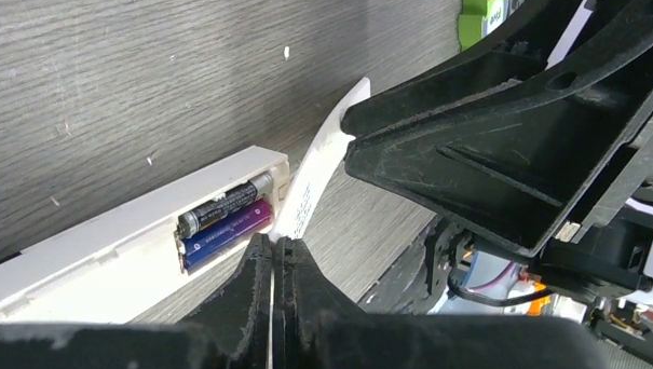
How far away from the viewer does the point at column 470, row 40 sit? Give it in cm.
36 centimetres
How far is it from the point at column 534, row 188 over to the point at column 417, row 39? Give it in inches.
6 inches
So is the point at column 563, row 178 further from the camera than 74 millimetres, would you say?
Yes
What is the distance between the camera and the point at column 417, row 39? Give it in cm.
30 centimetres
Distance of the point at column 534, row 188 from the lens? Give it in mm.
178 millimetres
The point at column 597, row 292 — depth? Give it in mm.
403 millimetres
